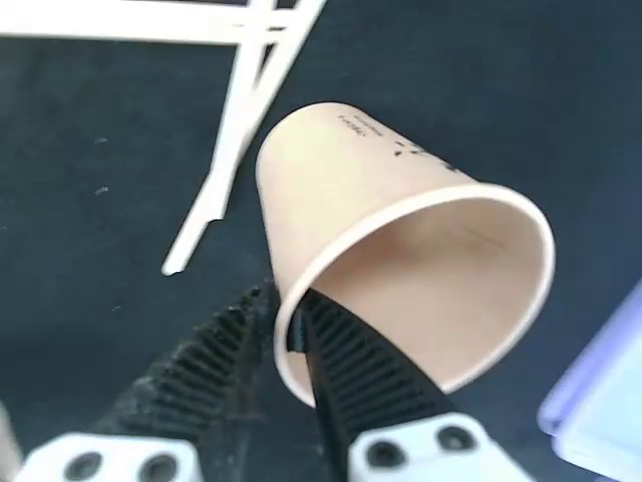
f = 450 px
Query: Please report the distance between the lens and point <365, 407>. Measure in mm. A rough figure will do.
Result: 90mm.
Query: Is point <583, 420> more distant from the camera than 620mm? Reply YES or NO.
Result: NO.
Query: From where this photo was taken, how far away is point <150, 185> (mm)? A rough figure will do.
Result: 190mm.
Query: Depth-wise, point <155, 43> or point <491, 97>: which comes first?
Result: Point <155, 43>.
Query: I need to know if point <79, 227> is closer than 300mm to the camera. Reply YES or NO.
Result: YES.
